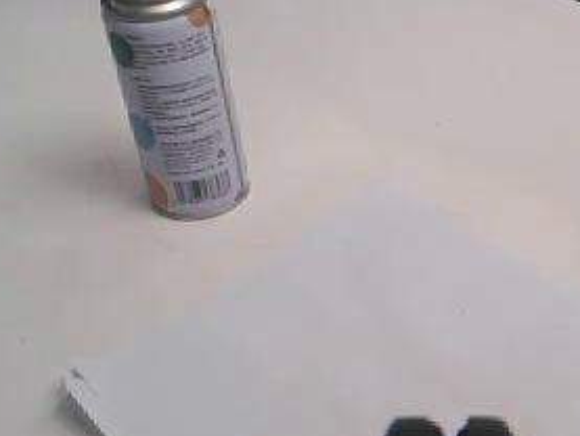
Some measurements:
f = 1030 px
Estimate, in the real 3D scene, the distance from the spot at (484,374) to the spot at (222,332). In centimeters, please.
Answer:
13.7 cm
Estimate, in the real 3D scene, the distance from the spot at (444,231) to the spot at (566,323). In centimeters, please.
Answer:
10.2 cm
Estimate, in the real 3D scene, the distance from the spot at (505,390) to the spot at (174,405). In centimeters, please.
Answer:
15.6 cm
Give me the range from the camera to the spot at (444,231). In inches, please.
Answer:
22.9 in
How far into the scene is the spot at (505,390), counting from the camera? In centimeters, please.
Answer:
47.4 cm
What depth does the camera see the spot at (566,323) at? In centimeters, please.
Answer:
50.6 cm
